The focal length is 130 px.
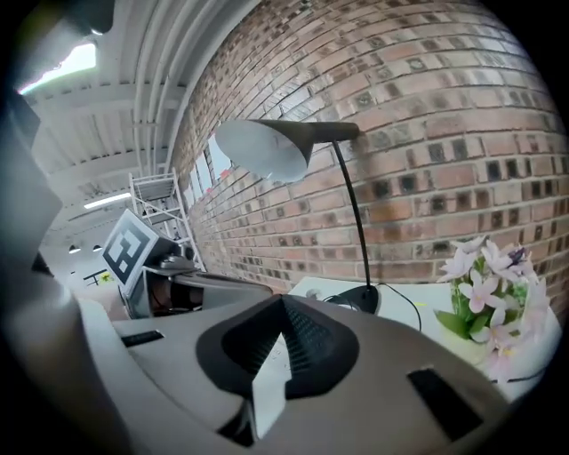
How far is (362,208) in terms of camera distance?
13.34 inches

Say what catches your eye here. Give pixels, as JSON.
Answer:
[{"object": "shade", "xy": [267, 146]}]

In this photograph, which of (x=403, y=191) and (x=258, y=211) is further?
(x=258, y=211)

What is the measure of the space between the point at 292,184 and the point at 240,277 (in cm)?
82.7

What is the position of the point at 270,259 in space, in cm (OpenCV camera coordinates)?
(-6.6, 16.7, 65.7)

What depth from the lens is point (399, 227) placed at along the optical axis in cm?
28.7

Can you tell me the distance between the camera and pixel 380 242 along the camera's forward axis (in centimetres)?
32.8

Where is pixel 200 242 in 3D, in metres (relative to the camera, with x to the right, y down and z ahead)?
(-0.988, 0.183, 1.432)

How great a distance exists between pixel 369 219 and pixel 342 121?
28.2 centimetres

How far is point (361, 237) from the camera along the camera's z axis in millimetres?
293

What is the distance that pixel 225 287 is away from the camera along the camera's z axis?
0.366 ft

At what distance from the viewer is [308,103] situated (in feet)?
1.076

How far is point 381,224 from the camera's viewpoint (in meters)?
0.316

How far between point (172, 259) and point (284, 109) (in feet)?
1.743

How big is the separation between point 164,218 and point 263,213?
6.158 feet

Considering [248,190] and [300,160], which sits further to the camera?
[248,190]

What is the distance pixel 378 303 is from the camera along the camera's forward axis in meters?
0.281

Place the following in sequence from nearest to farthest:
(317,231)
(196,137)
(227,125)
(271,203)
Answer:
(227,125) → (317,231) → (271,203) → (196,137)
